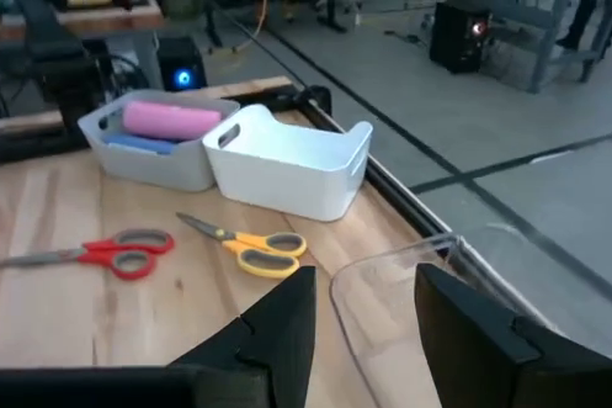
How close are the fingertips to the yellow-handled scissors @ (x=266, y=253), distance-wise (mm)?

about 351 mm

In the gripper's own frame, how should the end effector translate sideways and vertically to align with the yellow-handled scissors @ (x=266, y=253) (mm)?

left: 89 mm / down: 136 mm

